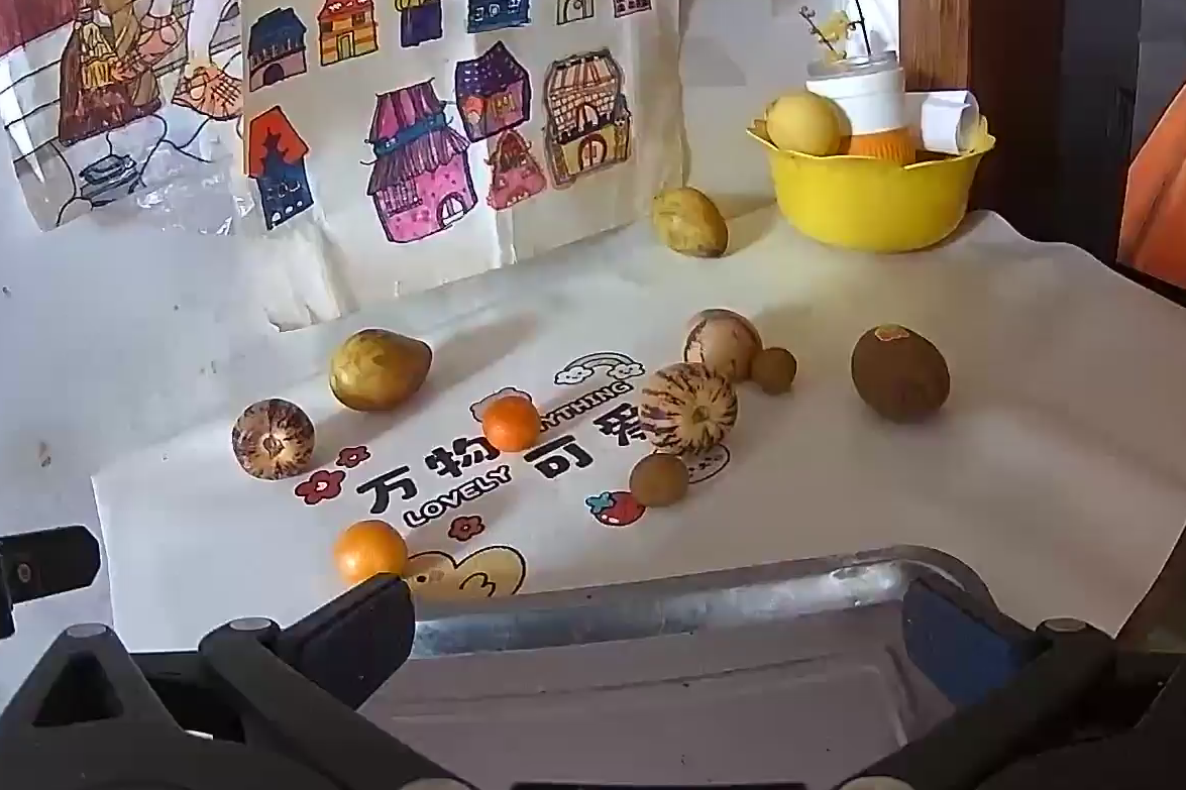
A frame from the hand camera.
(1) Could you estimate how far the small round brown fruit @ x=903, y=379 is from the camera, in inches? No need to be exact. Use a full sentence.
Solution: Seen from the camera, the small round brown fruit @ x=903, y=379 lies at a depth of 16in.
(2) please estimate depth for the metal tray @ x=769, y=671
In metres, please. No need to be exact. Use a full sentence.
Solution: Seen from the camera, the metal tray @ x=769, y=671 lies at a depth of 0.29m.
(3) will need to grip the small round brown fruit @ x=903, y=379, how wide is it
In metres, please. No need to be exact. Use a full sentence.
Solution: The real width of the small round brown fruit @ x=903, y=379 is roughly 0.06m.
